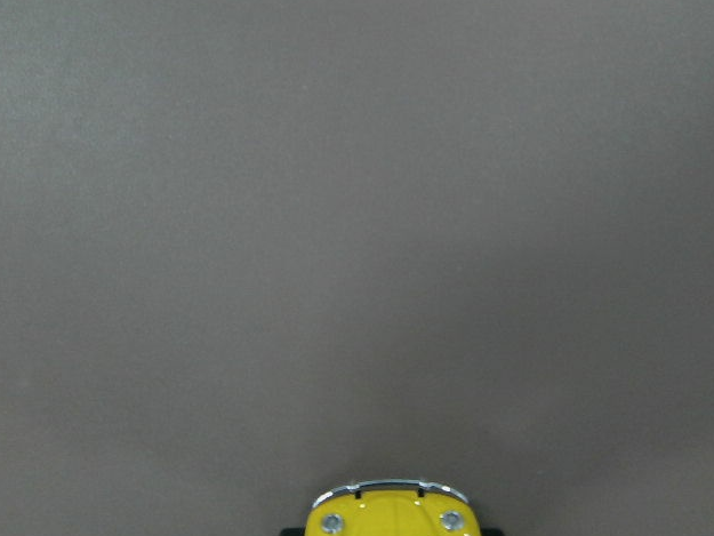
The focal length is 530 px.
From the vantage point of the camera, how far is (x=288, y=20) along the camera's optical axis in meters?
0.184

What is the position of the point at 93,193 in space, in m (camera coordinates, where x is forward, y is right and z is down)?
(0.171, -0.086, -0.024)

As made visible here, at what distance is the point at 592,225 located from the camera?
0.586ft

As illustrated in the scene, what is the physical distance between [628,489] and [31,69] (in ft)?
0.780

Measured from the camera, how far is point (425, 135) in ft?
0.592

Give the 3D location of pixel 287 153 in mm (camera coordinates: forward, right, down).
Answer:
(177, -23, -38)

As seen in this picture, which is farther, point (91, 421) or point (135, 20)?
point (135, 20)

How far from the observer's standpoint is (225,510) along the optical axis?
0.522 feet

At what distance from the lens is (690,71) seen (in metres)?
0.189

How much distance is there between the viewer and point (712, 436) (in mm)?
170

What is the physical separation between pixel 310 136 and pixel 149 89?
0.185 feet

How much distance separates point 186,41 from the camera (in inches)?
7.13

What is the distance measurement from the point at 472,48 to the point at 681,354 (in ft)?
0.409

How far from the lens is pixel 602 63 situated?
0.188 meters

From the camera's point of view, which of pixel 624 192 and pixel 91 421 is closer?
pixel 91 421

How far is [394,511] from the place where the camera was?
0.464 ft

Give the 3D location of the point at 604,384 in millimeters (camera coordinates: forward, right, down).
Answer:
(171, 80, 38)

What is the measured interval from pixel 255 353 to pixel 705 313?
0.487 feet

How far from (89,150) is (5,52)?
4.6cm

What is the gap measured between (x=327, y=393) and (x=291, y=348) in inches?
0.71
